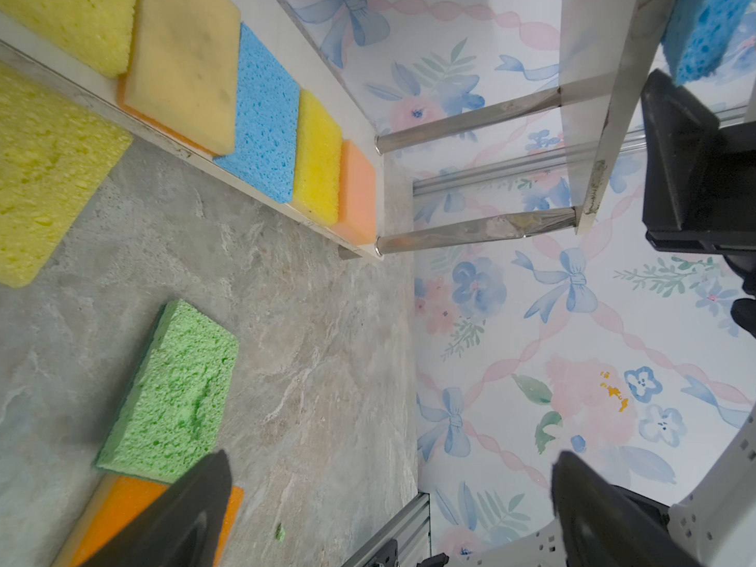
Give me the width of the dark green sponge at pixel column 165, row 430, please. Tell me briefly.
I'd say 0.073 m.
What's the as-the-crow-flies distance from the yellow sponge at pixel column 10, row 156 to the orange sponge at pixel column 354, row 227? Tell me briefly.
Around 0.274 m, point to point.
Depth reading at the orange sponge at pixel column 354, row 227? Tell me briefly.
0.408 m.
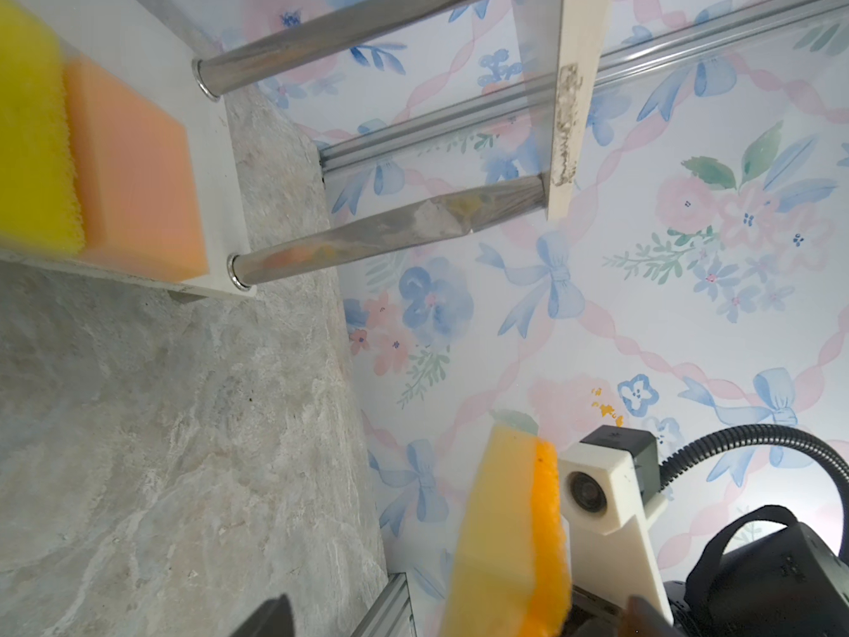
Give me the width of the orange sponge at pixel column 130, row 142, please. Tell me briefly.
I'd say 0.073 m.
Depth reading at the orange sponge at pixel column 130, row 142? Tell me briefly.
0.253 m.
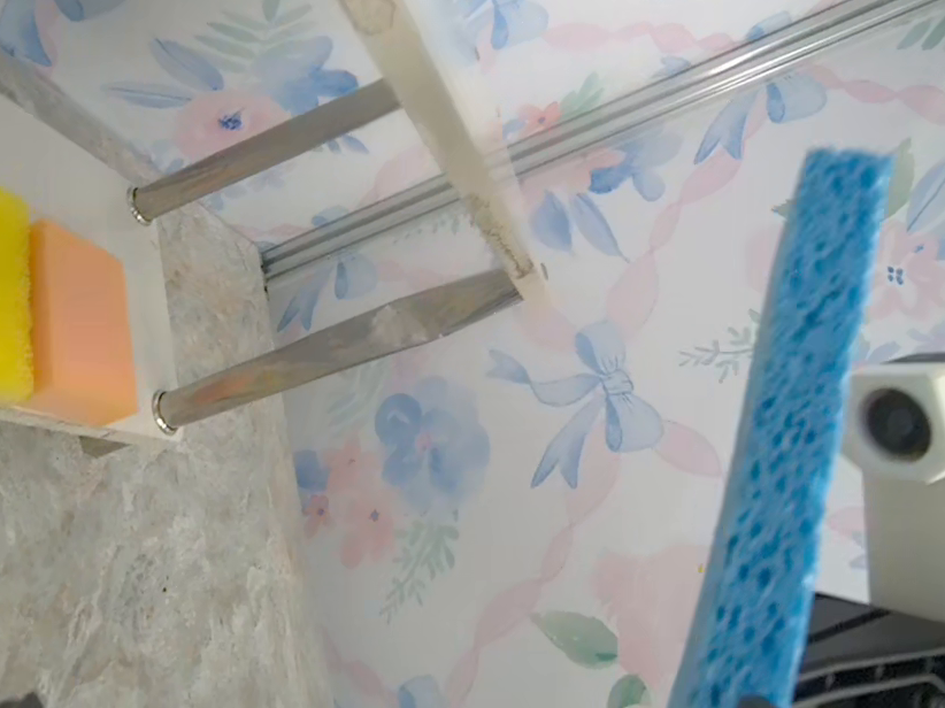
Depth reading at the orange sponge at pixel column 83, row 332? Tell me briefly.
0.445 m.
